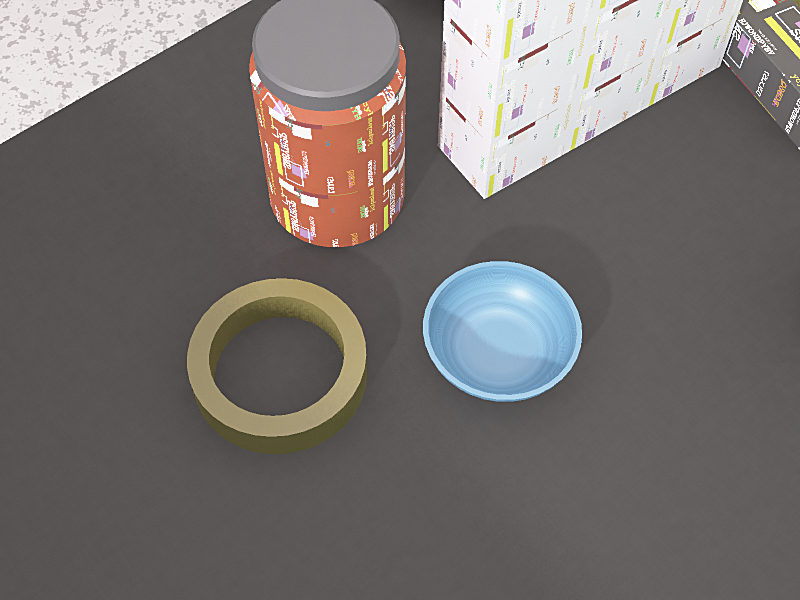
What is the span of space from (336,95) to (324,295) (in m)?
0.127

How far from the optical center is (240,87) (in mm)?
778

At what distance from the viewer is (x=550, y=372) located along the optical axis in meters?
0.656

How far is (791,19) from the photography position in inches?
29.93

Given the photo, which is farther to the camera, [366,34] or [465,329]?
[465,329]

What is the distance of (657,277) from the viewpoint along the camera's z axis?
70.2cm

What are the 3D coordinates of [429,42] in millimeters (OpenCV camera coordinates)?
(21, -179, 800)

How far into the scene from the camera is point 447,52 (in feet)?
2.202

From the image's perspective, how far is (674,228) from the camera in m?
0.720

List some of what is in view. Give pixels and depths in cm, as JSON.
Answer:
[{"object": "bowl", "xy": [502, 331], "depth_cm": 67.7}]

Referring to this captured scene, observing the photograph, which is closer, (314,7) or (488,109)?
(314,7)

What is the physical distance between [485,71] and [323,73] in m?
0.099

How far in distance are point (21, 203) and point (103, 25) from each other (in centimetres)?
102.6

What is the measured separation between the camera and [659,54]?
0.724m

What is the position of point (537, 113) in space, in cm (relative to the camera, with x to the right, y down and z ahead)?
(8.2, -11.2, 68.9)

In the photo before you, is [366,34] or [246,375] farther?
[246,375]

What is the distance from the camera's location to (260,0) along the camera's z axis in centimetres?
82.0

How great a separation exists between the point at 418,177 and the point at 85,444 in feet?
0.868
